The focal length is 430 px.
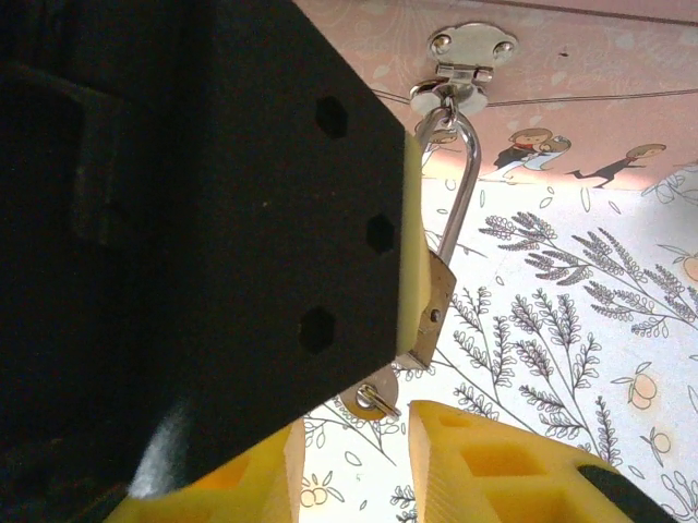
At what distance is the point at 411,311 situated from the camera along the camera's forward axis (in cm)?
6.4

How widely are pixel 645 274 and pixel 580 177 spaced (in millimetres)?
50

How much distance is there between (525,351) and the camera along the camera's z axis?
16.2cm

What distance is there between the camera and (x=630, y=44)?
0.11 metres

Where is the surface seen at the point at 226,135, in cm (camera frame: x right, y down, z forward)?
(-1.2, -1.2, 4.2)

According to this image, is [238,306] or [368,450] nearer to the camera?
[238,306]

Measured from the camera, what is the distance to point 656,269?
180 millimetres

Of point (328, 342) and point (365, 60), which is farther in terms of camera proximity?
point (365, 60)

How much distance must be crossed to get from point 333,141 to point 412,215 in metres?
0.02

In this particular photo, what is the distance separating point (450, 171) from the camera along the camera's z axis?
182 millimetres

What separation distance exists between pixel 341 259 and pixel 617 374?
0.524 ft

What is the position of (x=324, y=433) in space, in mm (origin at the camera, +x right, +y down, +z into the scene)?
(-9, 59, 145)

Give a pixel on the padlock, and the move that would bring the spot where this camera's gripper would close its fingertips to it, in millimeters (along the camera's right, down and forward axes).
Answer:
(433, 316), offset (19, -22, 11)

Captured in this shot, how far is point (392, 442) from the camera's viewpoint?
147 mm

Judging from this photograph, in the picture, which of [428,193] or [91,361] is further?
[428,193]

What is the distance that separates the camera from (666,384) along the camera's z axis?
16.6cm

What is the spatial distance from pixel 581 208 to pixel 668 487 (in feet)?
0.36

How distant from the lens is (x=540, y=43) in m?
0.10
